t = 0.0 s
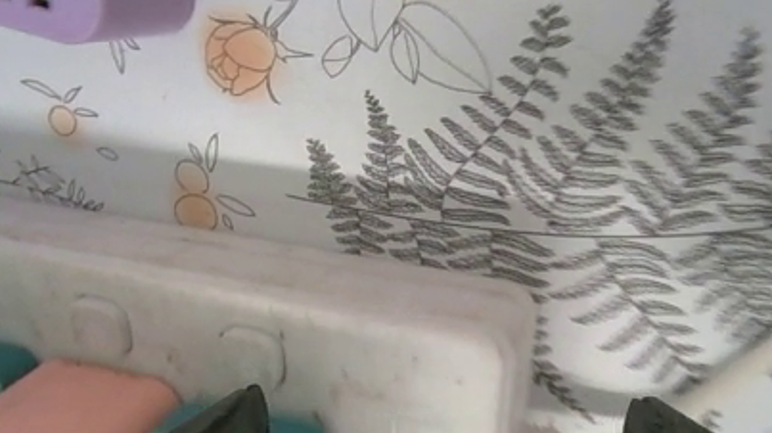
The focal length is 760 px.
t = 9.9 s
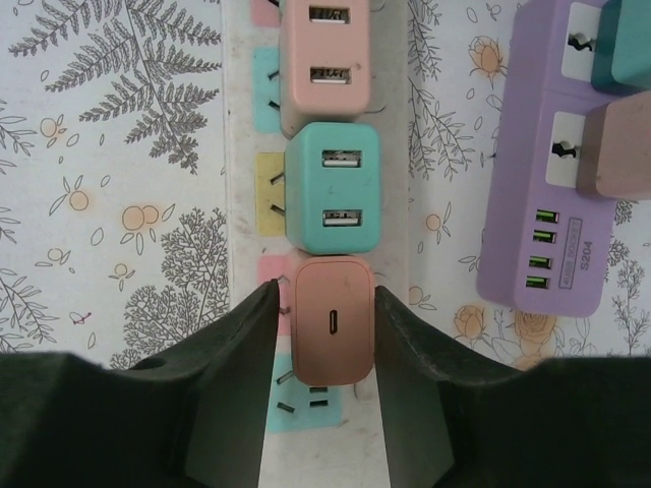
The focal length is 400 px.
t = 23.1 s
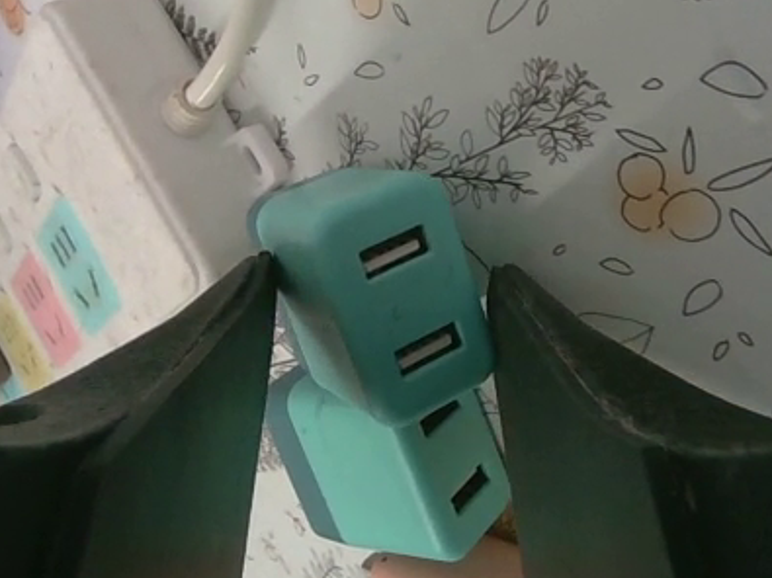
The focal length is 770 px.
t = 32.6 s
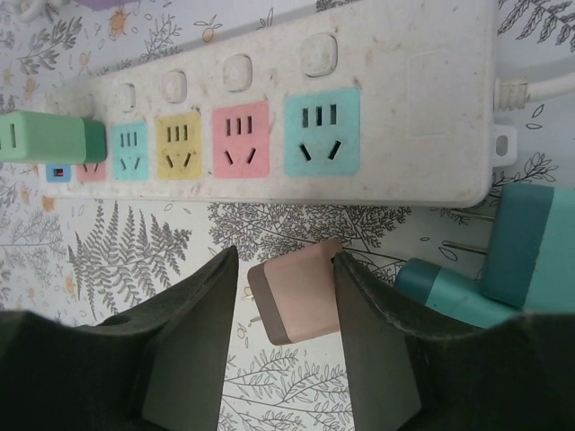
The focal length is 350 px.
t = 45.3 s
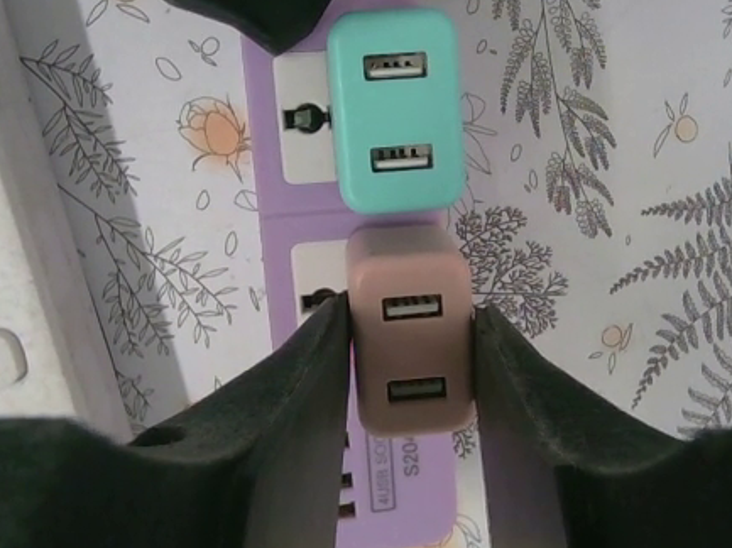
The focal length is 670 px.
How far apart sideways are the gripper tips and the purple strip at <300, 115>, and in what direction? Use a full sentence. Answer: The left/right displacement of the purple strip at <300, 115> relative to the tool tip is 1.2 inches to the left.
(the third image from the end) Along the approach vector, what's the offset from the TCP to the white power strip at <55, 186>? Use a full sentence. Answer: The along-axis distance from the fingertips to the white power strip at <55, 186> works out to 1.9 inches.
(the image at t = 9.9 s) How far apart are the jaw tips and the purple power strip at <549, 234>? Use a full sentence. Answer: Distance from the claw tips to the purple power strip at <549, 234> is estimated at 4.6 inches.
